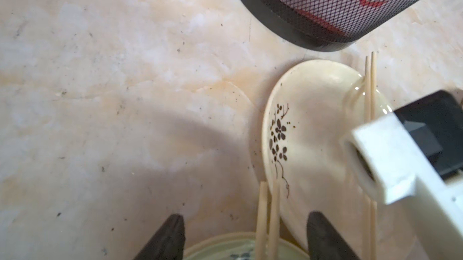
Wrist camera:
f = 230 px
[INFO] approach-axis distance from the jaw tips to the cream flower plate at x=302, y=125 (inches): 3
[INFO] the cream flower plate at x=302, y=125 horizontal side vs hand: right
